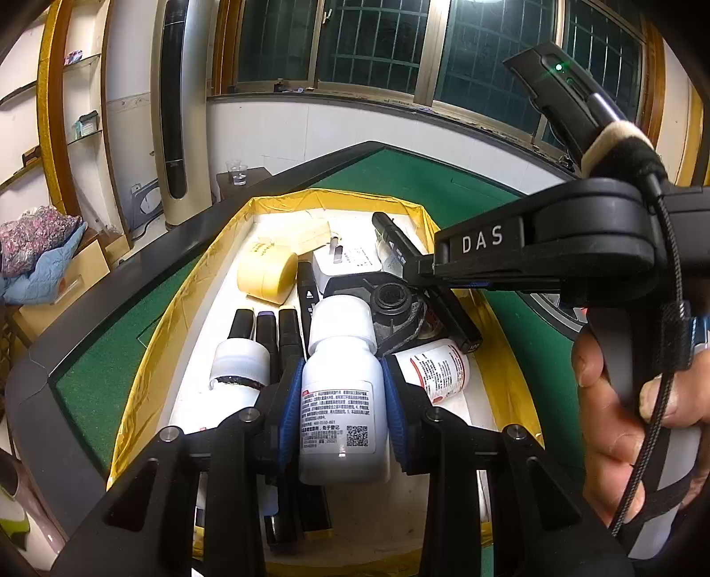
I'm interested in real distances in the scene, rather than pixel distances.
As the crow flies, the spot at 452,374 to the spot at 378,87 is 1.58 m.
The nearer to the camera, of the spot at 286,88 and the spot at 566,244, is the spot at 566,244.
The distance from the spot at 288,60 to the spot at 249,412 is 1.77 m.
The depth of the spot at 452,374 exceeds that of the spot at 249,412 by 0.05 m.
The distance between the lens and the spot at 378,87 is 1.18 m.
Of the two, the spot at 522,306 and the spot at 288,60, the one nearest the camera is the spot at 522,306.
